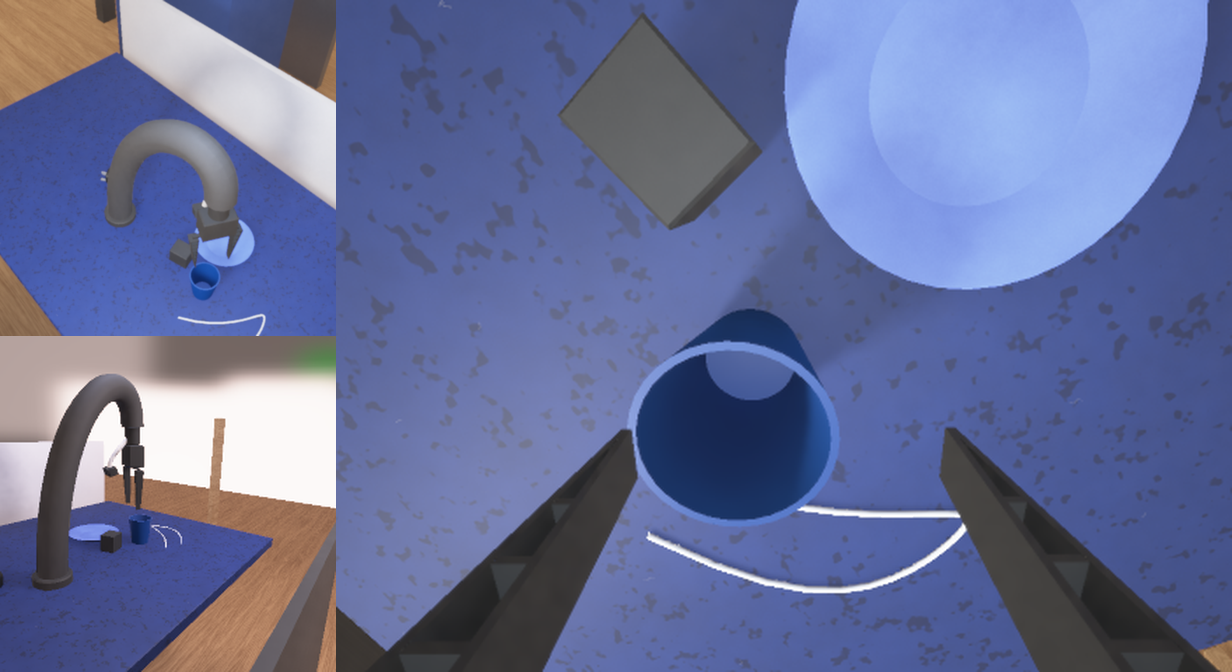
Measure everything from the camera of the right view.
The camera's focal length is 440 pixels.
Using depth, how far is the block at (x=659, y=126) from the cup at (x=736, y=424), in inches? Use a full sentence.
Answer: Measured point to point, the block at (x=659, y=126) and the cup at (x=736, y=424) are 5.2 inches apart.
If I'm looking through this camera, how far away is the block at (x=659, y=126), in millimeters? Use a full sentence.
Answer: The block at (x=659, y=126) has a depth from the camera of 149 millimeters.
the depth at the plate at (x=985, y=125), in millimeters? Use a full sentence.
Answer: The plate at (x=985, y=125) lies at roughly 190 millimeters from the camera.
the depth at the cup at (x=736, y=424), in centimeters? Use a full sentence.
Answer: The cup at (x=736, y=424) is at a depth of 21.5 centimeters.
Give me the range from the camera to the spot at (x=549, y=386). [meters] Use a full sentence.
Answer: The camera sees the spot at (x=549, y=386) at a depth of 0.236 meters.
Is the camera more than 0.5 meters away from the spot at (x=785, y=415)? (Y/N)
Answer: N
